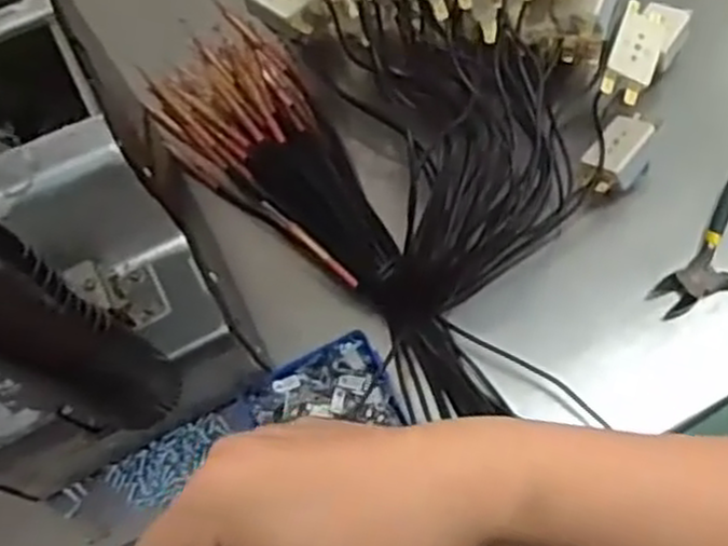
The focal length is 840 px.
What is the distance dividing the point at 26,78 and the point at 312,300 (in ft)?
0.661

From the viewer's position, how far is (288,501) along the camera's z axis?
27.9 cm

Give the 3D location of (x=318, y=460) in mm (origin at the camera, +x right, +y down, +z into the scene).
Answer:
(-13, 62, 286)

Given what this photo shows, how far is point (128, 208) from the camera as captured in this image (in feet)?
1.253

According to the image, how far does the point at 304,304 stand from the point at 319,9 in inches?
7.23

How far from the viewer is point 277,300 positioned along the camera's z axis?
551mm

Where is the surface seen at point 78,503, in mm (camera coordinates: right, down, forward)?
(-136, 113, 449)

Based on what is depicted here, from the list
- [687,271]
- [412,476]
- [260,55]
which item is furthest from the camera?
[260,55]

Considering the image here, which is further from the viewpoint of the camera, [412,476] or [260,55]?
[260,55]

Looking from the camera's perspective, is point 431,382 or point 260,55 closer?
point 431,382

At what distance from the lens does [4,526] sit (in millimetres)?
536

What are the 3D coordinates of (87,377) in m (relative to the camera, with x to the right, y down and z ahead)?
(-0.104, 0.041, 0.355)

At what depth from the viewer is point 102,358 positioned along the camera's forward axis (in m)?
0.350

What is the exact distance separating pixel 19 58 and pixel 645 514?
0.368m

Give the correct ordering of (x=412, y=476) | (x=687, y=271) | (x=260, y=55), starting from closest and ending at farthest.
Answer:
(x=412, y=476) → (x=687, y=271) → (x=260, y=55)

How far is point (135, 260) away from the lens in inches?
15.80

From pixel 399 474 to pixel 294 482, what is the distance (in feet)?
0.111

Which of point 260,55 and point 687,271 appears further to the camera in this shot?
point 260,55

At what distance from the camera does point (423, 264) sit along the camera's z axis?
0.433 metres

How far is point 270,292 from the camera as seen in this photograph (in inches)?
21.72

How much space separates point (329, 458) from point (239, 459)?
0.102 ft

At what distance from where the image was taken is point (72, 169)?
34.8 cm
